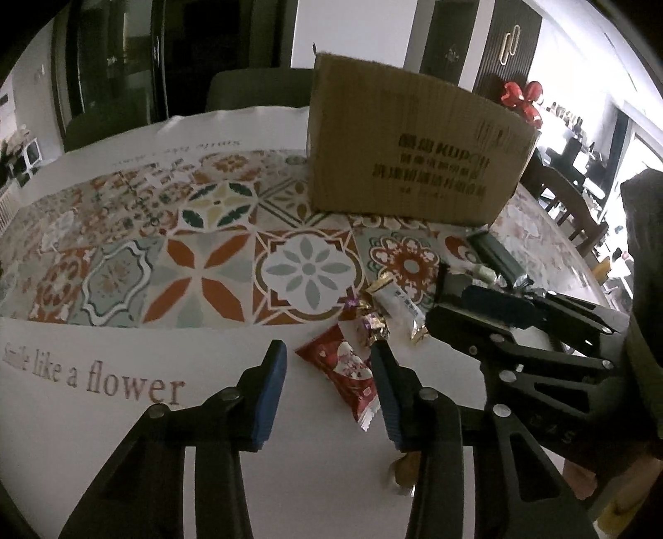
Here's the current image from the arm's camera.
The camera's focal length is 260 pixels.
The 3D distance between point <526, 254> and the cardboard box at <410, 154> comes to 8.7 inches.
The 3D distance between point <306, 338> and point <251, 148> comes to 12.4 inches.
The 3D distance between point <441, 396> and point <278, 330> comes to 4.7 inches.
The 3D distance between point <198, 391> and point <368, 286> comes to 5.7 inches.
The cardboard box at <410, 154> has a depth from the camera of 7.6 inches.
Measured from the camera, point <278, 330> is 6.5 inches away.
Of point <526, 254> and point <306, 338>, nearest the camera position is point <306, 338>.
